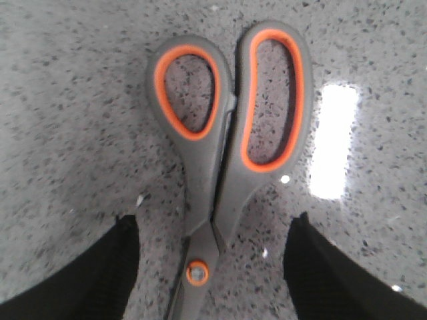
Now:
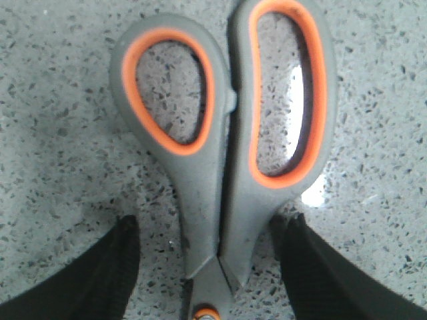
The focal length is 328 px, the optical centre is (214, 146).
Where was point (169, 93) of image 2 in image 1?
[187, 93]
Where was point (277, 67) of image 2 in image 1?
[270, 81]
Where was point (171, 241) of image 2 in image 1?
[177, 207]
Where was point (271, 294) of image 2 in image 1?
[251, 259]
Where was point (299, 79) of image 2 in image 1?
[287, 91]
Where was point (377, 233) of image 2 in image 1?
[341, 219]
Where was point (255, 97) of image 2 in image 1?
[250, 100]
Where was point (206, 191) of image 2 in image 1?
[206, 168]
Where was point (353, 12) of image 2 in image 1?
[333, 44]
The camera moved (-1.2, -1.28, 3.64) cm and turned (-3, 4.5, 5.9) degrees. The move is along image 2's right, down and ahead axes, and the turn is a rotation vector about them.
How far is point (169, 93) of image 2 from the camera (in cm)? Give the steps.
In image 1: (187, 93)
Lens distortion: small
With the camera's turn undone = (187, 93) rotated by (3, -4.5, -5.9) degrees = (154, 79)
Shift in x = 154 - 169 = -15 px
Pixels from centre = 154 - 214 = -60 px
Depth = (focal length * move right - pixels from centre * move ahead) / shift = (328 * (-1.2) - (-60) * 3.64) / (-15) = (-393.6 - (-218.4)) / (-15) = -175.2 / (-15) = 11.7 cm
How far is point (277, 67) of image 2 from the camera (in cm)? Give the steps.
In image 1: (270, 81)
Lens distortion: small
With the camera's turn undone = (270, 81) rotated by (3, -4.5, -5.9) degrees = (236, 60)
Shift in x = 236 - 277 = -41 px
Pixels from centre = 236 - 214 = 22 px
Depth = (focal length * move right - pixels from centre * move ahead) / shift = (328 * (-1.2) - 22 * 3.64) / (-41) = (-393.6 - 80.08) / (-41) = -473.68 / (-41) = 11.6 cm
